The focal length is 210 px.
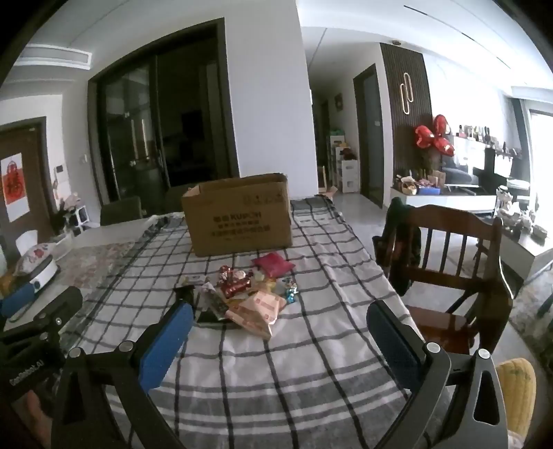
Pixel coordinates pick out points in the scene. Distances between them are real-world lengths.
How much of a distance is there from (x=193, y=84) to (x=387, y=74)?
6.999ft

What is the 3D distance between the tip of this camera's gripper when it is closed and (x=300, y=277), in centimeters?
24.9

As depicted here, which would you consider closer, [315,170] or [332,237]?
[332,237]

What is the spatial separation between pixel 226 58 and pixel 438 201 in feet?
8.461

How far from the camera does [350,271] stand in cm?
37.0

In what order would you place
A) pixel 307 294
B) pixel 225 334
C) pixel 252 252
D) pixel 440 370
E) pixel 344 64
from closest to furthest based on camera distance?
pixel 440 370, pixel 225 334, pixel 307 294, pixel 252 252, pixel 344 64

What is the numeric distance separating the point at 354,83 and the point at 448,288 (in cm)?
333.4

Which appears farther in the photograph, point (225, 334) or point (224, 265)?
point (224, 265)

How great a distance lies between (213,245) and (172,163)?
1.567 m

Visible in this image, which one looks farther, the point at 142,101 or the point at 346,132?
the point at 346,132

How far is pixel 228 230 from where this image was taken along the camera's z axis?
0.450m

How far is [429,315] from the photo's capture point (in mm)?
508

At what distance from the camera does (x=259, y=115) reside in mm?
1369

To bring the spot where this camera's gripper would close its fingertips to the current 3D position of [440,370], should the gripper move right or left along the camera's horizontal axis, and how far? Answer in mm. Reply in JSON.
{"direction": "right", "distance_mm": 53}

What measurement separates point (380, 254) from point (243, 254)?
351mm

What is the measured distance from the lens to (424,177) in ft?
6.940

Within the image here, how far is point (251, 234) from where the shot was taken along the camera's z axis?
1.507 feet

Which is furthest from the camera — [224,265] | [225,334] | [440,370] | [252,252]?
[252,252]

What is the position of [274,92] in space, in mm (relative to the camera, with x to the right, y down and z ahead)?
(-37, -1065, 1297)

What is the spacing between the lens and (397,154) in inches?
84.90

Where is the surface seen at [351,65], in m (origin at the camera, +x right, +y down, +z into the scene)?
(1.160, -2.815, 2.472)

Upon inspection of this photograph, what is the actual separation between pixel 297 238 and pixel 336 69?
3800mm

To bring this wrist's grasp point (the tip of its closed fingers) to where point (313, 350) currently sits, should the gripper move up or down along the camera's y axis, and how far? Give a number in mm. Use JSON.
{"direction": "down", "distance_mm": 100}

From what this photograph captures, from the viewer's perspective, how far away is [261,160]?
1512 mm

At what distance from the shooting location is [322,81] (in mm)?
3343

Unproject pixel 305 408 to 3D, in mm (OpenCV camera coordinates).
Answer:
(25, 172, 163)

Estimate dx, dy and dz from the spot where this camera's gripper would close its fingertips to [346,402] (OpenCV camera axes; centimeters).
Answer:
(6.6, 13.1, 3.2)
